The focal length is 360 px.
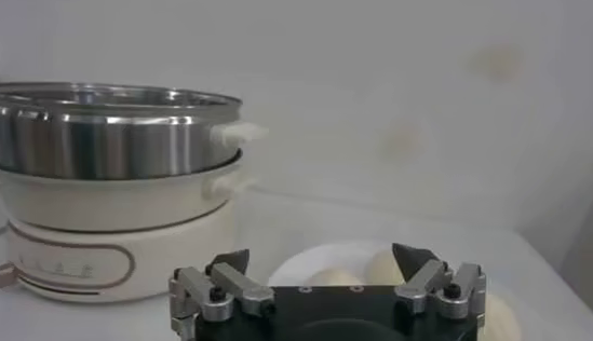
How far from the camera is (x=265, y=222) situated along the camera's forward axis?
0.646 m

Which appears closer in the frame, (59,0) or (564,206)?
(564,206)

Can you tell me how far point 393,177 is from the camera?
28.65 inches

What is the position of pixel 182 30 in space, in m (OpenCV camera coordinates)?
(-0.250, -0.306, 0.783)

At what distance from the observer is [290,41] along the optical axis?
0.733 metres

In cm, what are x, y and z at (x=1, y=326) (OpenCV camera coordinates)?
(-30.0, 15.9, 36.7)

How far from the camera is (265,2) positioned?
2.394ft

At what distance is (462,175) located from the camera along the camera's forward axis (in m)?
0.695

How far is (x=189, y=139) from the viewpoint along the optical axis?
15.28 inches

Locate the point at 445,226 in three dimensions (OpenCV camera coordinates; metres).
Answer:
(0.293, 0.109, 0.688)

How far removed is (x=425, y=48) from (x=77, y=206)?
0.609 meters

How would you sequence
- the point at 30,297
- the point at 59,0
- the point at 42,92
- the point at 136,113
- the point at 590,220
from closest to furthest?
the point at 136,113 → the point at 30,297 → the point at 42,92 → the point at 590,220 → the point at 59,0

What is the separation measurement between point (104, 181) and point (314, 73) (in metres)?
0.486

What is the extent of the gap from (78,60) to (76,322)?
0.693 m

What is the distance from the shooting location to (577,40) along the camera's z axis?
599 millimetres

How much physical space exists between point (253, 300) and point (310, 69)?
25.26 inches

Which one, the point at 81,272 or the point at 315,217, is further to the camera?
the point at 315,217

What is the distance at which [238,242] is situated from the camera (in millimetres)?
566

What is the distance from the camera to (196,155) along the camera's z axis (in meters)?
0.399

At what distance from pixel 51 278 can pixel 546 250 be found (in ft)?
2.715

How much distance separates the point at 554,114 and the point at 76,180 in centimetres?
75.4

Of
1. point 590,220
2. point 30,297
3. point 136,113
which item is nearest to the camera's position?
point 136,113
